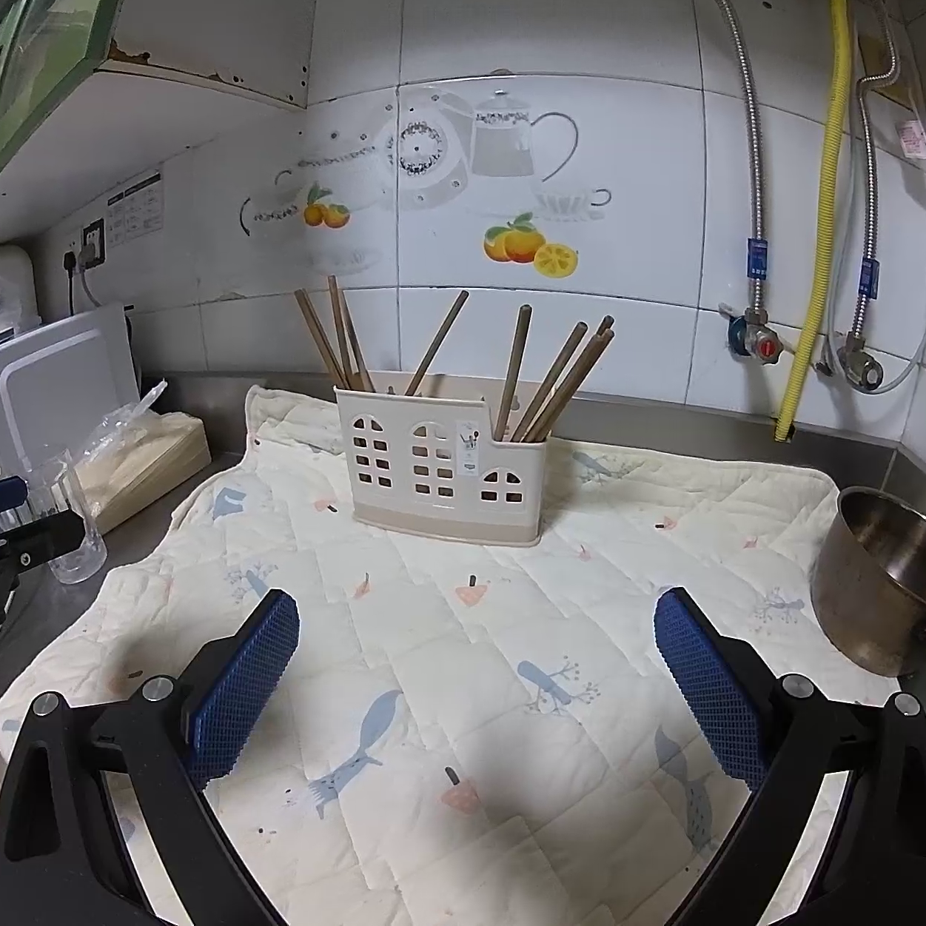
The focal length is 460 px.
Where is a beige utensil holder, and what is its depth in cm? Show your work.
Location: (427, 466)
Edges: (347, 451), (544, 465)
Size in pixels = √((544 − 347)² + (465 − 451)²) = 197 px
Real size ≈ 18.5 cm
Distance = focal length × real size ÷ size in pixels = 460 × 18.5 ÷ 197 = 43.2 cm
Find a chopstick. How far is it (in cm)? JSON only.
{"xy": [419, 376], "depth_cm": 41.0}
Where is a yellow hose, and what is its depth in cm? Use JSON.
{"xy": [822, 255], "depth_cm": 31.8}
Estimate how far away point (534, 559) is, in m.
0.408
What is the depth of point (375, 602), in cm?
35.5
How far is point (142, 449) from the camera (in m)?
0.489
